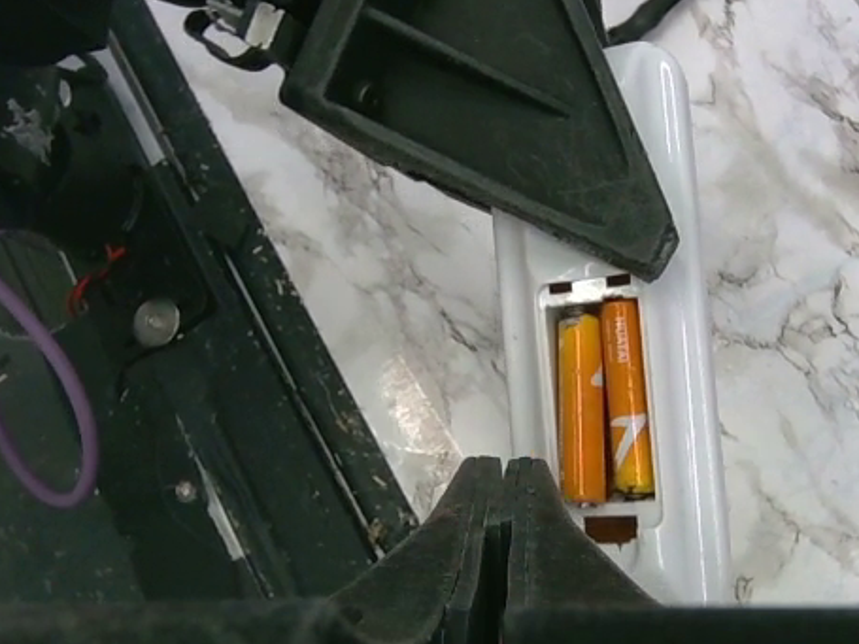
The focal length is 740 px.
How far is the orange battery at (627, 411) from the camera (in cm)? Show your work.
True size ≈ 4.3 cm
Endpoints: (620, 299), (634, 497)
Apparent size = √((634 - 620)² + (497 - 299)²) = 198 px
Depth = focal length · true size / apparent size = 740 · 4.3 / 198 = 16.1 cm
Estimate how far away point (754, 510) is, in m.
0.355
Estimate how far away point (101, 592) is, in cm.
40.9
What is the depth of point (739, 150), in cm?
38.9
